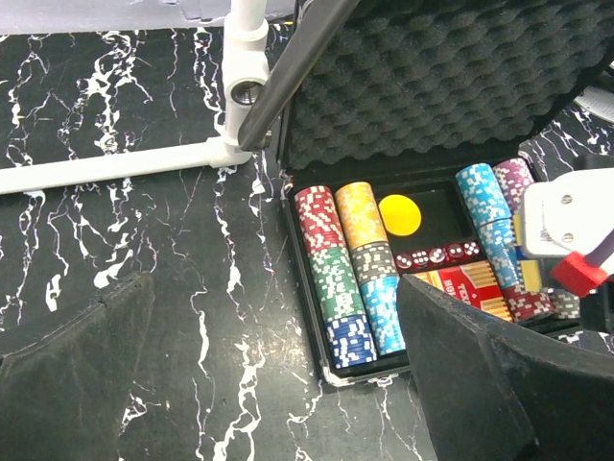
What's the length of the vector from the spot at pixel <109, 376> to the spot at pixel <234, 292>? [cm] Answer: Looks like 31.0 centimeters.
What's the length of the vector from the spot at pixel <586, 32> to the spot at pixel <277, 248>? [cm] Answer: Looks like 33.0 centimeters.
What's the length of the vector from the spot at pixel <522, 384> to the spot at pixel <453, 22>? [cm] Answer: Looks like 30.5 centimeters.
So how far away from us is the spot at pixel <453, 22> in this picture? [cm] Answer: It's about 31.3 centimeters away.
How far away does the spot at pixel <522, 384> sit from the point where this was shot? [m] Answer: I'd say 0.078 meters.
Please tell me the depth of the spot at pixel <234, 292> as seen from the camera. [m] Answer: Its depth is about 0.416 meters.
